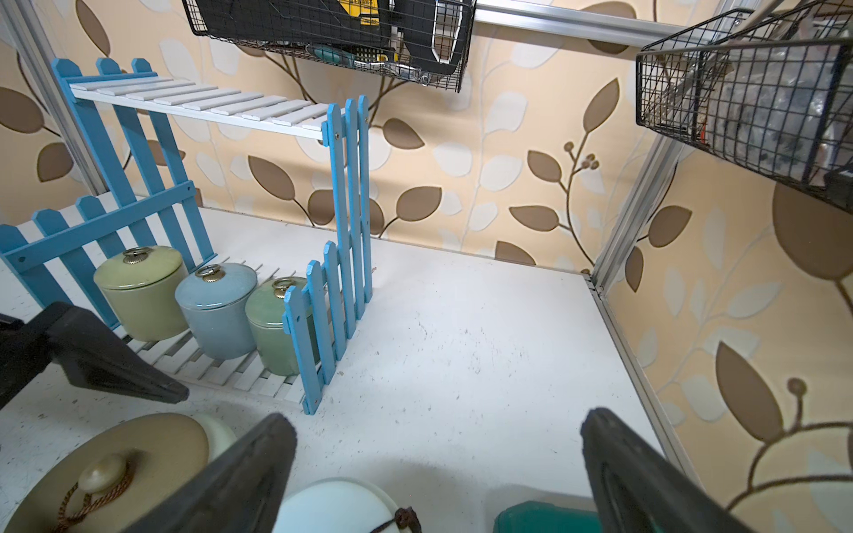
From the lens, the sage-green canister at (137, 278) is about 13.4 in away.
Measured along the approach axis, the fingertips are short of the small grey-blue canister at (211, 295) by 8.6 in.
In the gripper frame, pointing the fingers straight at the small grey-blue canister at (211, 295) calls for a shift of 9.9 in to the left and 3.7 in down.
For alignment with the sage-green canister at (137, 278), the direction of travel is left.
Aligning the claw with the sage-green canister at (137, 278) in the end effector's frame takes 13.4 in to the left and 3.2 in down.
